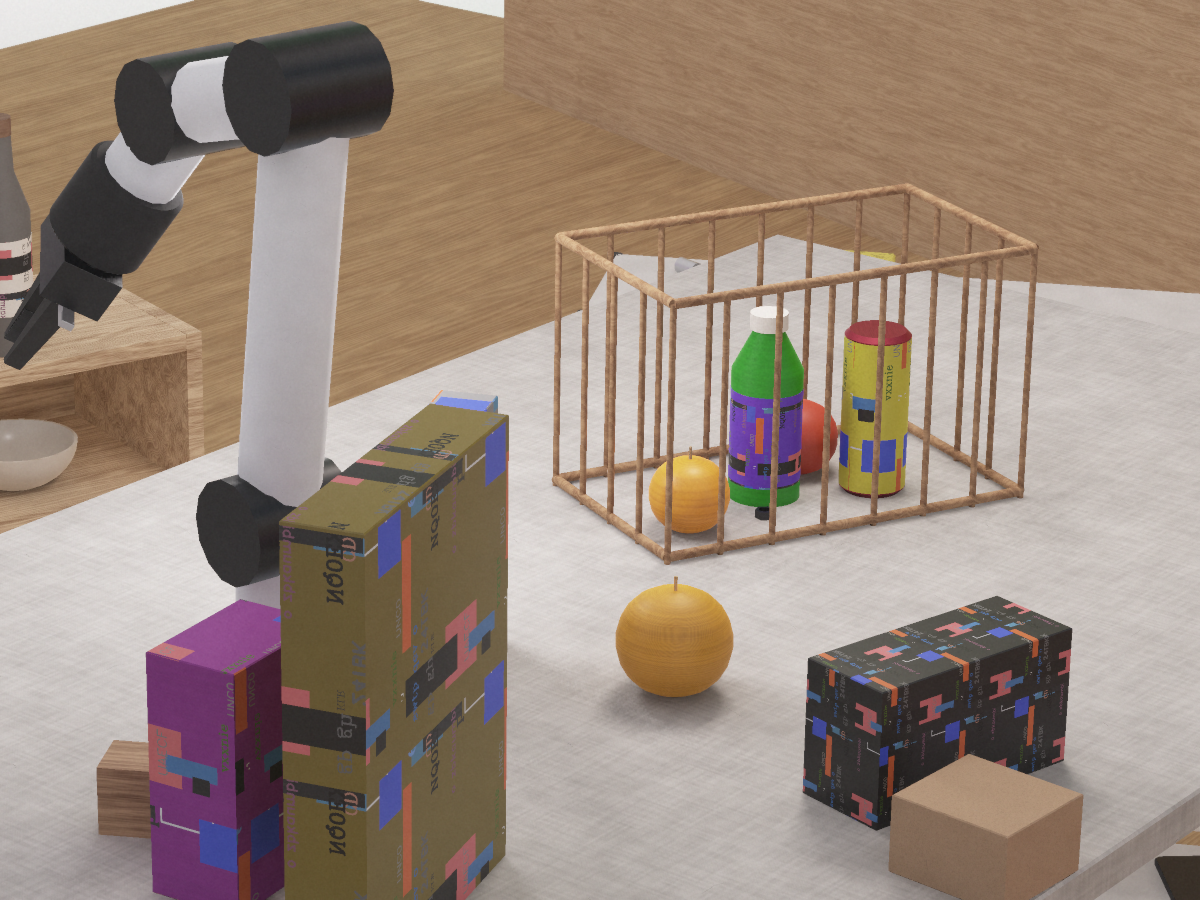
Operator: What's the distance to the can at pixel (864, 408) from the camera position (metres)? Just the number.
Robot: 2.88
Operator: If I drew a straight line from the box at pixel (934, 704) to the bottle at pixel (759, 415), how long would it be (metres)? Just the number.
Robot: 0.55
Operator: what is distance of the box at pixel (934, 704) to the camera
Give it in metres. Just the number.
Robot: 2.35
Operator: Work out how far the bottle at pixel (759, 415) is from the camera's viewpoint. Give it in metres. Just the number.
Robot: 2.86
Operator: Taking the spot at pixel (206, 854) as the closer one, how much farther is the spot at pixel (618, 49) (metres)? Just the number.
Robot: 5.03
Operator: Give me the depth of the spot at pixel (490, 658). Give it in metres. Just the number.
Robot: 2.24
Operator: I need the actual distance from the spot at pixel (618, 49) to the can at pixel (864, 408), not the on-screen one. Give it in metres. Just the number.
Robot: 4.44
